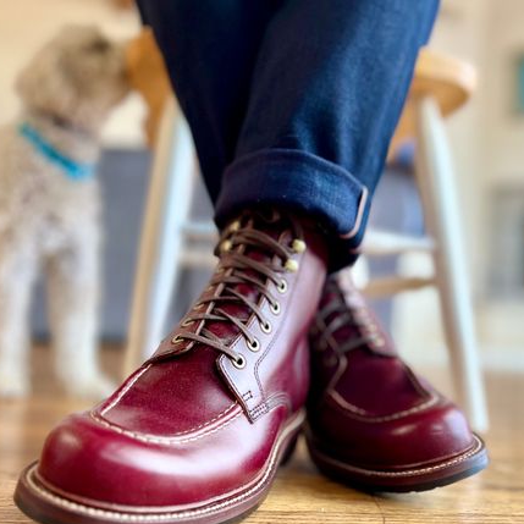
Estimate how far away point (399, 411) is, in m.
0.52
